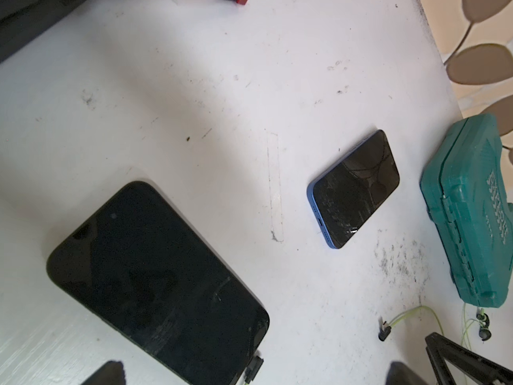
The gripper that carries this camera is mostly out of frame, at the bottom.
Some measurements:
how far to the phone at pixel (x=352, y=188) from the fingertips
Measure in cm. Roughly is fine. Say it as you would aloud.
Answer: twenty-three centimetres
